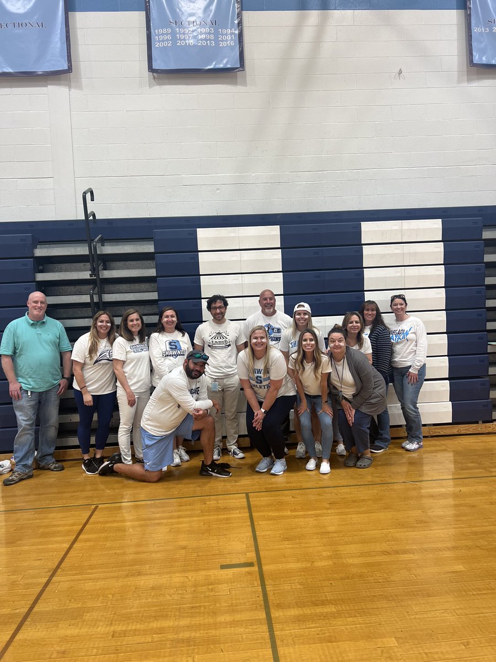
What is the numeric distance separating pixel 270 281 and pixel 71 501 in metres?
2.77

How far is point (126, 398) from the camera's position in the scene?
4410mm

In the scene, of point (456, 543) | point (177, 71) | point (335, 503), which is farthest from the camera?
point (177, 71)

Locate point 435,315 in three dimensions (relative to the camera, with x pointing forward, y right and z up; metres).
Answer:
(5.28, 1.94, 0.16)

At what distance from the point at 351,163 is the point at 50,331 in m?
3.99

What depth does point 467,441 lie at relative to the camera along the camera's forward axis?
16.1 ft

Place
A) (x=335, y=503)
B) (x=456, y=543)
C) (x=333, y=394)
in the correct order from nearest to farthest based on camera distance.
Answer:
(x=456, y=543) → (x=335, y=503) → (x=333, y=394)

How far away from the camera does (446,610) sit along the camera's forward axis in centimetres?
221

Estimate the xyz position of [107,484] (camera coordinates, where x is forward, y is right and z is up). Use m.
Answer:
(4.14, -1.15, -1.25)

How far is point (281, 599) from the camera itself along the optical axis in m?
2.36

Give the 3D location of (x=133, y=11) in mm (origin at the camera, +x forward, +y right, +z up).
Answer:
(5934, -1340, 3725)

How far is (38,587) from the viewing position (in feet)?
8.52

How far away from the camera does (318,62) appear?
6.11 m

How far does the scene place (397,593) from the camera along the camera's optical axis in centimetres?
235

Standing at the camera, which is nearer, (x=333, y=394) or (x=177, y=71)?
(x=333, y=394)

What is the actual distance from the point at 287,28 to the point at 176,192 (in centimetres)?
234

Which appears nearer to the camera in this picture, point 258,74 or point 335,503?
point 335,503

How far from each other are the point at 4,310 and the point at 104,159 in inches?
86.8

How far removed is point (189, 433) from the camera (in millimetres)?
4090

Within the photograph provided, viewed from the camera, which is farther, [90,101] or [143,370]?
[90,101]

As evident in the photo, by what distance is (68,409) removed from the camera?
511cm

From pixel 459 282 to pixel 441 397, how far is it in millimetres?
1223

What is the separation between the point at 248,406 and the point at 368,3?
5.10m
